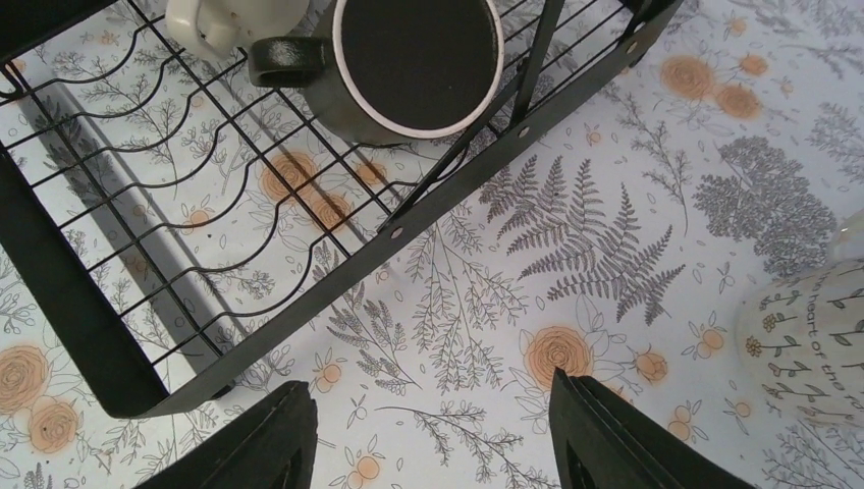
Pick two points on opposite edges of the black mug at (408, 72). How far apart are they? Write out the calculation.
Real span ~ 11.9 cm
Edge pixels: (250, 72), (501, 72)
Apparent span = 501 - 250 = 251 px
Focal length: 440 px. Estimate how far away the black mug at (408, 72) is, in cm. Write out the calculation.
Distance = focal length * real span / apparent span = 440 * 11.9 / 251 = 20.9 cm
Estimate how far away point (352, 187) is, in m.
0.301
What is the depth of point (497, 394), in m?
0.262
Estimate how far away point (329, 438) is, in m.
0.254
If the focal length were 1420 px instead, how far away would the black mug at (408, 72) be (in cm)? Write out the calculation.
Distance = focal length * real span / apparent span = 1420 * 11.9 / 251 = 67.3 cm
